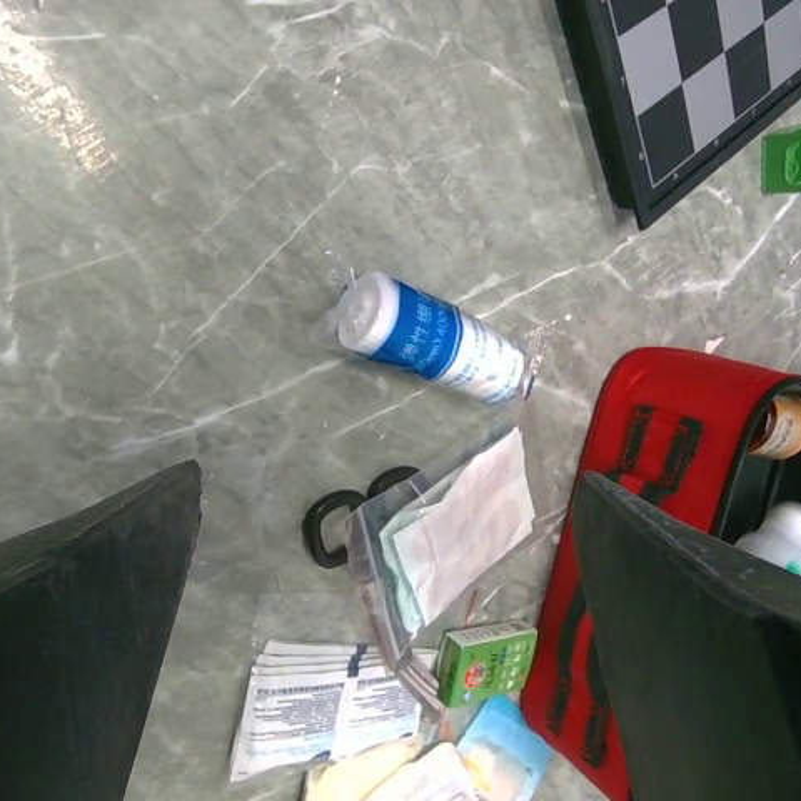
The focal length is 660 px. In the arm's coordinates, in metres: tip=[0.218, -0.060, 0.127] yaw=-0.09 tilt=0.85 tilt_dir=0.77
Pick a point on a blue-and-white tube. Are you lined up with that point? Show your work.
Blue-and-white tube: pixel (406, 329)
Going straight down, the gripper lands at: (208, 381)
Error right in the image ≈ 0.065 m
Error up in the image ≈ 0.018 m
Image right, in the arm's axes = (cos(yaw), sin(yaw)) = (cos(-0.09), sin(-0.09)) = (0.996, -0.090)
Image up, in the arm's axes = (-sin(yaw), cos(yaw)) = (0.090, 0.996)
Move = error right * image right + error up * image up = 0.065 * (0.996, -0.090) + 0.018 * (0.090, 0.996) = (0.066, 0.012) m
New position = tip + move = (0.218, -0.060) + (0.066, 0.012) = (0.284, -0.048) m
Length of the move = sqrt(0.066^2 + 0.012^2) = 0.067 m
Lined up (within 0.02 m)? 0.067 >= 0.02, so no
